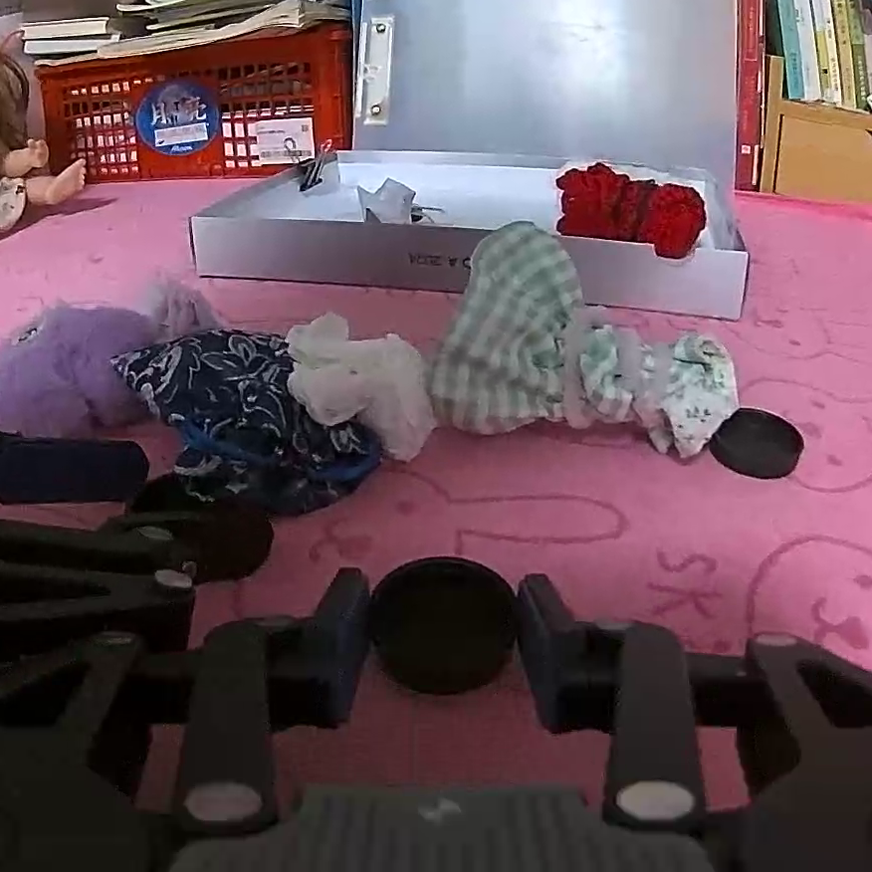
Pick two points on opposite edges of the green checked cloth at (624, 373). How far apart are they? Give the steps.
True size ≈ 8.9 cm
Endpoints: (457, 312), (731, 413)
Size in pixels = √((731 − 457)² + (413 − 312)²) = 292 px
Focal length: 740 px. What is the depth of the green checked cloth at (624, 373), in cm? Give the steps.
Distance from the camera = focal length × true size ÷ size in pixels = 740 × 8.9 ÷ 292 = 22.6 cm
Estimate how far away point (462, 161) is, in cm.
55.3
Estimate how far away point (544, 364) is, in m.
0.219
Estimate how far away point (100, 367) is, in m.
0.250
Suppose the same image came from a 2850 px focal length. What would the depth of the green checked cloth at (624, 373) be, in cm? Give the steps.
Distance from the camera = focal length × true size ÷ size in pixels = 2850 × 8.9 ÷ 292 = 86.9 cm
